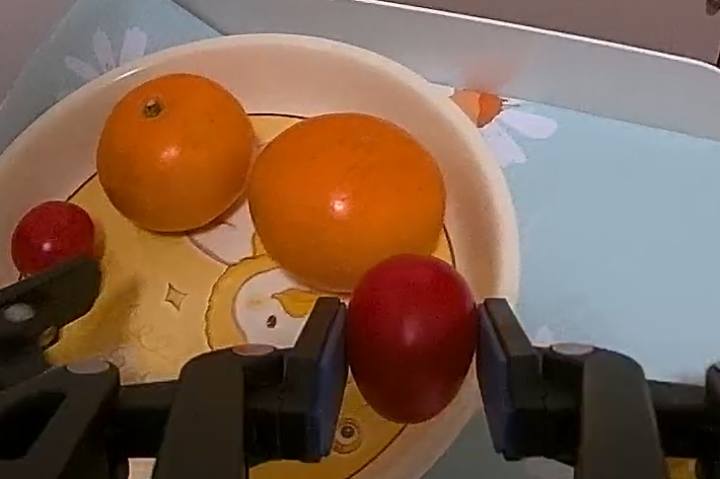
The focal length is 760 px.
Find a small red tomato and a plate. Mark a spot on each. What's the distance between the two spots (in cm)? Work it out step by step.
Small red tomato: at (409, 326), depth ≈ 12.8 cm
Plate: at (184, 294), depth ≈ 25.4 cm
Difference across the image ≈ 8.1 cm
Depth difference = 25.4 − 12.8 = 12.6 cm
Straight-line distance = √(difference across the image² + depth difference²) = √(8.1² + 12.6²) = 15.0 cm
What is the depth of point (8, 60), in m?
0.829
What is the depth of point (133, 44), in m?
0.314
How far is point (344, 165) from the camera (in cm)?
22.5
